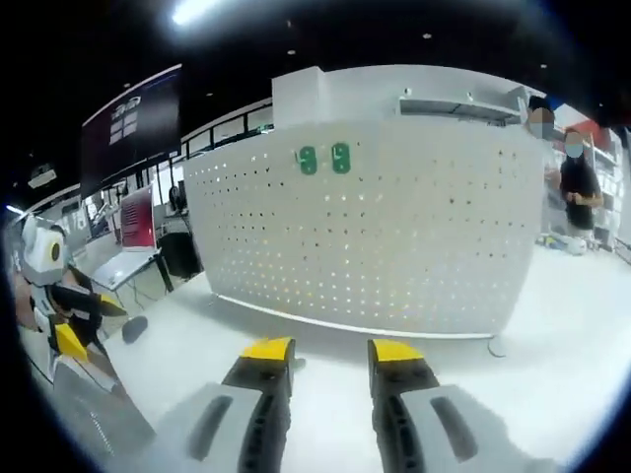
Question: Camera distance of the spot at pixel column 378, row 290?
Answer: 0.336 metres.

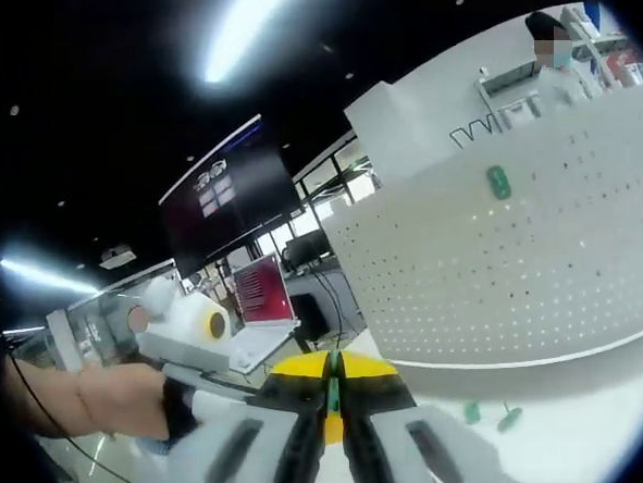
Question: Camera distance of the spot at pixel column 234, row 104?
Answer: 2.051 metres.

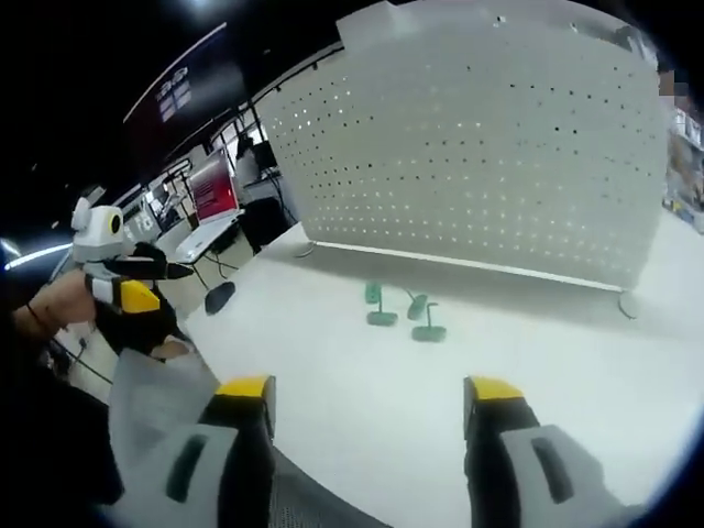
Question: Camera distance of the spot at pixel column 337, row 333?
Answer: 0.332 metres.

